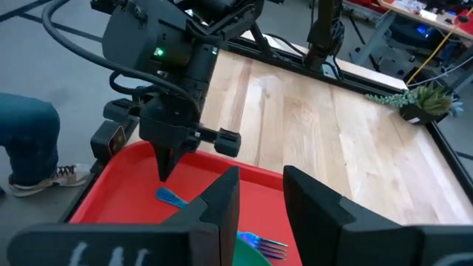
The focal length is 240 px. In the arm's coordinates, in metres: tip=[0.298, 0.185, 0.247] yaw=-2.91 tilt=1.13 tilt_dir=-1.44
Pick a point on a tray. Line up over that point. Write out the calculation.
Tray: pixel (120, 202)
Where the gripper would land: below the picture
Error right in the picture ≈ -0.126 m
Error up in the picture ≈ 0.097 m
Picture right, in the arm's axes = (cos(yaw), sin(yaw)) = (cos(-2.91), sin(-2.91)) = (-0.973, -0.230)
Picture up, in the arm's axes = (-sin(yaw), cos(yaw)) = (0.230, -0.973)
Move = error right * picture right + error up * picture up = -0.126 * (-0.973, -0.230) + 0.097 * (0.230, -0.973) = (0.145, -0.065) m
New position = tip + move = (0.298, 0.185) + (0.145, -0.065) = (0.443, 0.120) m
Length of the move = sqrt(0.145^2 + (-0.065)^2) = 0.159 m
Lined up already (within 0.02 m)? 0.159 >= 0.02, so no
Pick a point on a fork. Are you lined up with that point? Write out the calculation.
Fork: pixel (271, 248)
Where the gripper would land: below the picture
Error right in the picture ≈ 0.092 m
Error up in the picture ≈ 0.053 m
Picture right, in the arm's axes = (cos(yaw), sin(yaw)) = (cos(-2.91), sin(-2.91)) = (-0.973, -0.230)
Picture up, in the arm's axes = (-sin(yaw), cos(yaw)) = (0.230, -0.973)
Move = error right * picture right + error up * picture up = 0.092 * (-0.973, -0.230) + 0.053 * (0.230, -0.973) = (-0.077, -0.073) m
New position = tip + move = (0.298, 0.185) + (-0.077, -0.073) = (0.221, 0.112) m
Length of the move = sqrt((-0.077)^2 + (-0.073)^2) = 0.106 m
Lined up (within 0.02 m)? 0.106 >= 0.02, so no
